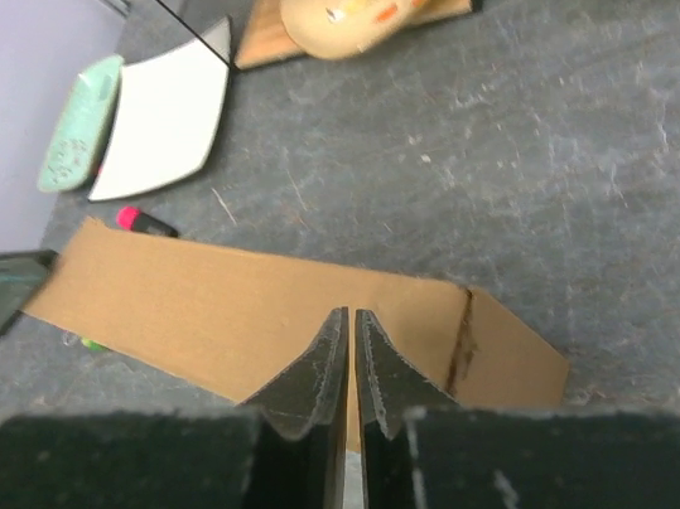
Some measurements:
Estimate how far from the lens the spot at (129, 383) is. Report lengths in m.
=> Estimated at 0.518 metres.
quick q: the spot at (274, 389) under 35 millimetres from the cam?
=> no
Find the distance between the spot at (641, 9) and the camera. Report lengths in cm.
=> 34.4 centimetres from the camera.
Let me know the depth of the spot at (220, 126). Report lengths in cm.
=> Somewhere near 57.7 centimetres.
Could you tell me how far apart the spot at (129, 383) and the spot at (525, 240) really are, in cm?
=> Estimated: 41.7 centimetres.
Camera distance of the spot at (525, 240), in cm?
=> Maybe 33.8 centimetres.
